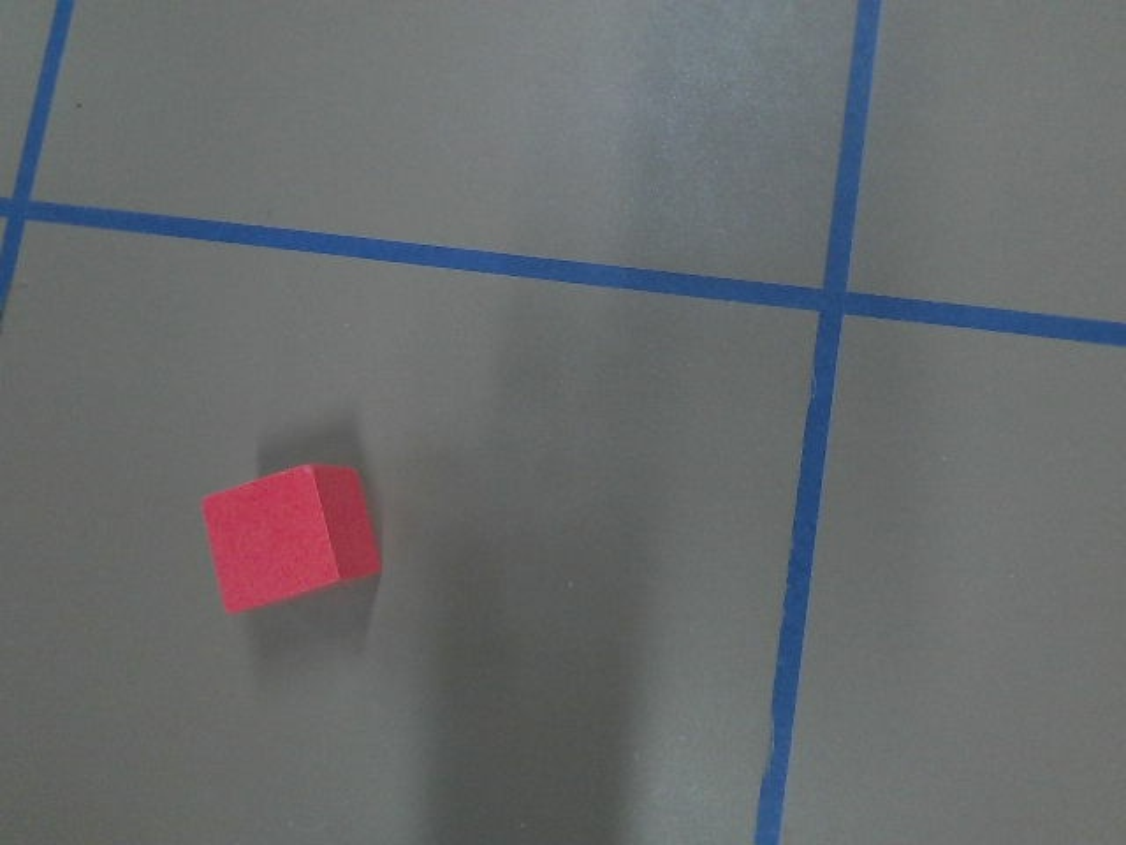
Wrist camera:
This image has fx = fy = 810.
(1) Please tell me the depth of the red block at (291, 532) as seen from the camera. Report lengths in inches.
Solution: 12.8 inches.
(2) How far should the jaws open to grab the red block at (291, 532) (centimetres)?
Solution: 6.5 centimetres.
